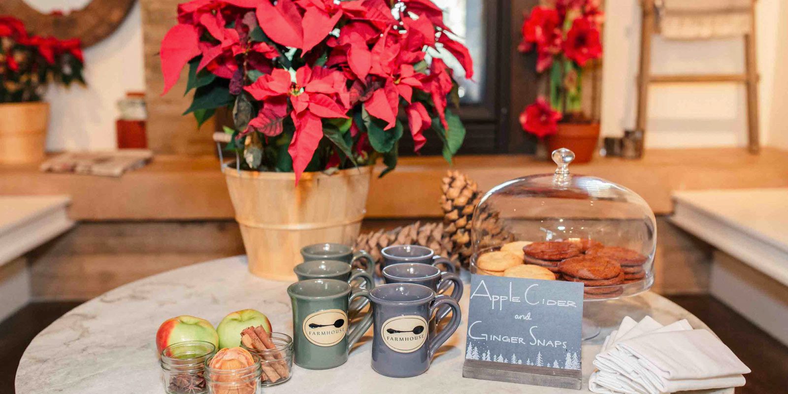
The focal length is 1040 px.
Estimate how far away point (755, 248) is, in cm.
236.5
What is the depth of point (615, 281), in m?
1.532
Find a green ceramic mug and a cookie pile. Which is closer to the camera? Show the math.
Green ceramic mug: pixel (324, 322), depth ≈ 140.6 cm
Cookie pile: pixel (567, 264), depth ≈ 155.7 cm
Comparison: 140.6 < 155.7
Closer to the camera: green ceramic mug
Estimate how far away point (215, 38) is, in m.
1.649
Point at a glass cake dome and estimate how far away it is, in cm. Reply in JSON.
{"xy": [567, 232], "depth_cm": 164.6}
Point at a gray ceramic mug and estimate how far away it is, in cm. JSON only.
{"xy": [407, 328], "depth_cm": 137.8}
